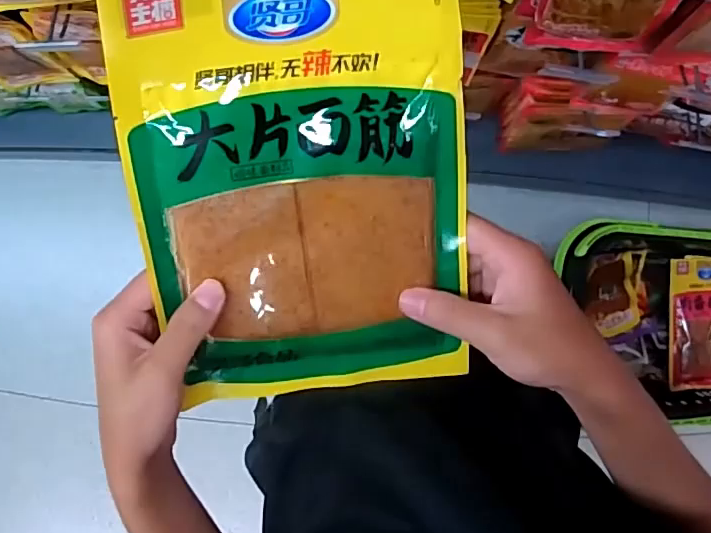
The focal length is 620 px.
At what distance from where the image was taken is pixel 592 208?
1464 mm

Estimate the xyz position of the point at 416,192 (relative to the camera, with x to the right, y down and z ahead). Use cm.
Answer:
(3.4, -4.1, 34.1)

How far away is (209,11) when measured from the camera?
289 millimetres

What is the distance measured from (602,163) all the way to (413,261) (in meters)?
1.111

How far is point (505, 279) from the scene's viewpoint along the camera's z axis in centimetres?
33.5

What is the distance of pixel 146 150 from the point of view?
1.023 feet

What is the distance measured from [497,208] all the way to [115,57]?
4.422 feet

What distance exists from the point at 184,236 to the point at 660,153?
48.55 inches

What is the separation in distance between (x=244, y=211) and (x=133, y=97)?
0.087 metres

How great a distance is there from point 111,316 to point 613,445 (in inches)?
12.16

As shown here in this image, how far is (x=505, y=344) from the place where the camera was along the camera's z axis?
327mm

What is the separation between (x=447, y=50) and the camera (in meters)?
0.313

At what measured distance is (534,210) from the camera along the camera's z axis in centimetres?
151.7

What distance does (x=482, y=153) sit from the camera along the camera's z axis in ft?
4.424

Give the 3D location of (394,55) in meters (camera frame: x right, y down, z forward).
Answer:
(0.020, -0.110, 0.311)

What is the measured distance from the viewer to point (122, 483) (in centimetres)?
33.6

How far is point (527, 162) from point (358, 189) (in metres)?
1.104

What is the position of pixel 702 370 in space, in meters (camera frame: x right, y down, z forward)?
(0.686, 0.209, 1.079)
